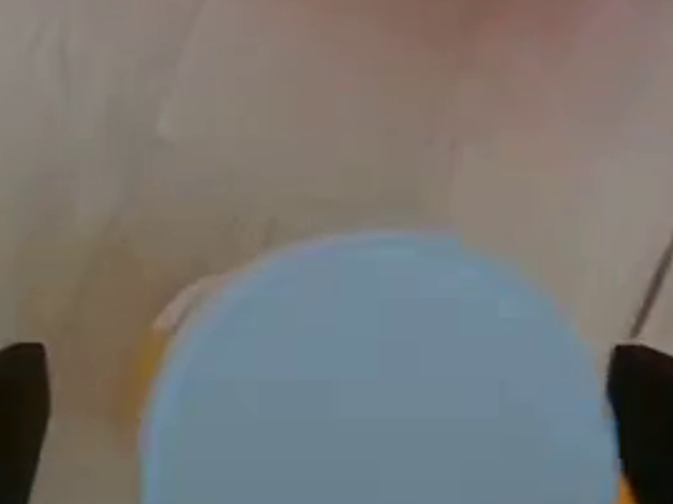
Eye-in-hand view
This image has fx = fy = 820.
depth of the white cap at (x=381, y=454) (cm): 6.9
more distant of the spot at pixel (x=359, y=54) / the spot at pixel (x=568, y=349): spot at pixel (x=359, y=54)
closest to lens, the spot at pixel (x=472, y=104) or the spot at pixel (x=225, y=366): spot at pixel (x=225, y=366)
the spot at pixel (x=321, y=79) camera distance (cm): 14.0
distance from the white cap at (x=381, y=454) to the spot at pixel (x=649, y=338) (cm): 10.6
